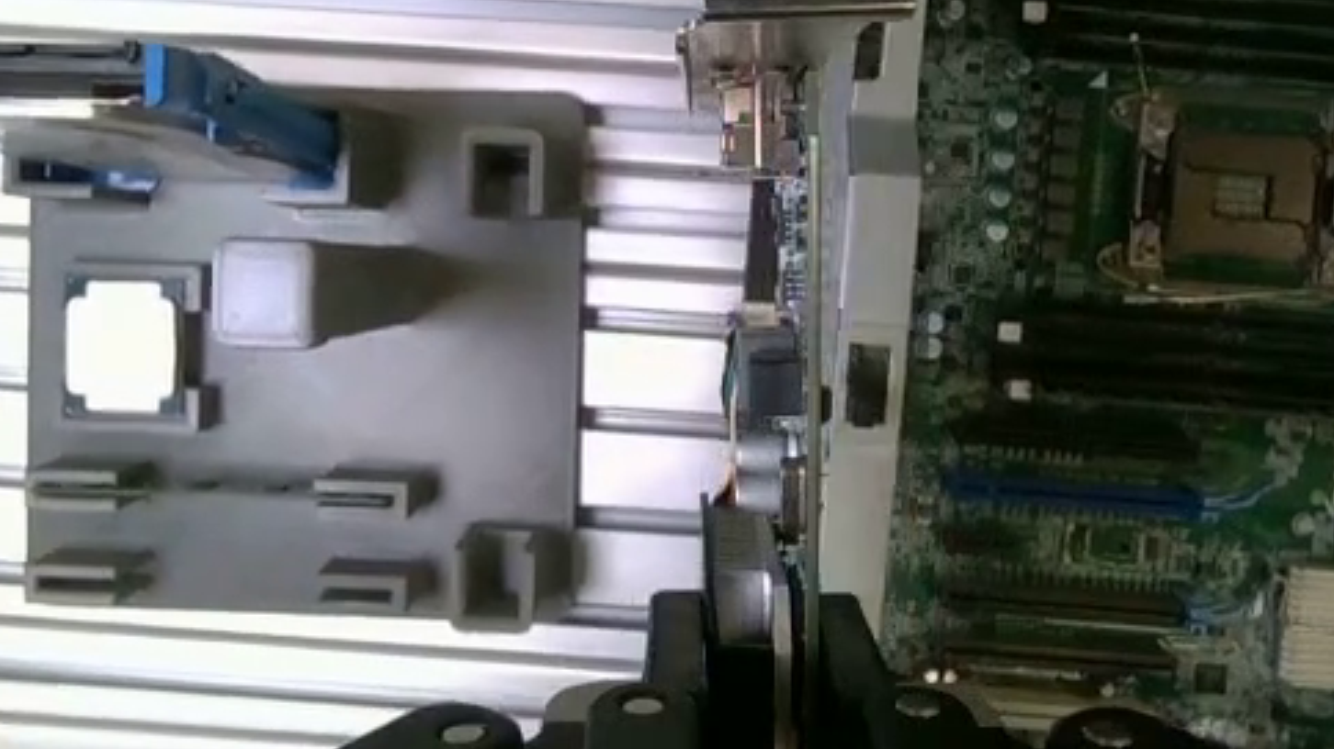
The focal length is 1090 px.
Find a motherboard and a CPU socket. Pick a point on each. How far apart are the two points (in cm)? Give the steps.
Motherboard: at (1230, 417), depth ≈ 40.1 cm
CPU socket: at (1255, 196), depth ≈ 39.7 cm
Gap across the image ≈ 8.2 cm
Depth gap = 40.1 - 39.7 = 0.4 cm
Total distance = √(gap across the image² + depth gap²) = √(8.2² + 0.4²) = 8.2 cm
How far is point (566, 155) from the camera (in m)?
0.421
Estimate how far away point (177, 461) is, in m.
0.425
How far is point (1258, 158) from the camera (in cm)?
39.7
